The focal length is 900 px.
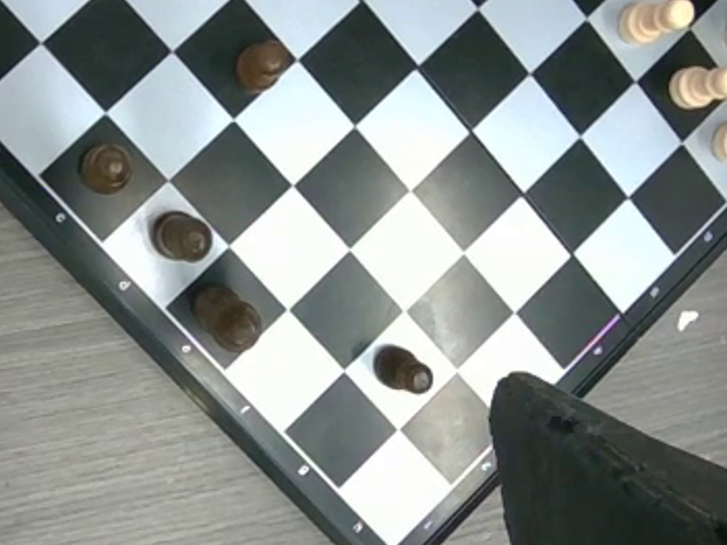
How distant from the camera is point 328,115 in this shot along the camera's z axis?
32.3 cm

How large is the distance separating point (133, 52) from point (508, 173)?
0.477 feet

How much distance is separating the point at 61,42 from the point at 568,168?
0.635ft

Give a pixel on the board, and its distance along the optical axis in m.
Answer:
(334, 83), 0.323 m

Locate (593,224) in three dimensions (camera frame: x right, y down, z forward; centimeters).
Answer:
(8.7, -1.8, 36.1)

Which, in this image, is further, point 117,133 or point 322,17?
point 322,17

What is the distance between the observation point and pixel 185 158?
308mm

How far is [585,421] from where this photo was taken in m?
0.12

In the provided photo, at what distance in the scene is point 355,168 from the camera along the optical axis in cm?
32.8

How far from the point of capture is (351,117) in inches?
12.83

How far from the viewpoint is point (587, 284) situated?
0.36 meters

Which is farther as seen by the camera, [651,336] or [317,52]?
[651,336]

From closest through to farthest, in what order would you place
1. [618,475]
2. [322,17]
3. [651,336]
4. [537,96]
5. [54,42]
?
[618,475] < [54,42] < [322,17] < [537,96] < [651,336]

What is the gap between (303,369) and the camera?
0.33m

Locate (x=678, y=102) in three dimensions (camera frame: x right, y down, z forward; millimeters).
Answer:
(121, -66, 368)

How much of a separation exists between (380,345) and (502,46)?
0.393 feet

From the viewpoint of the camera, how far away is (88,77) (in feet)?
0.97

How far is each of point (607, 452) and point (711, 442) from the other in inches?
12.82
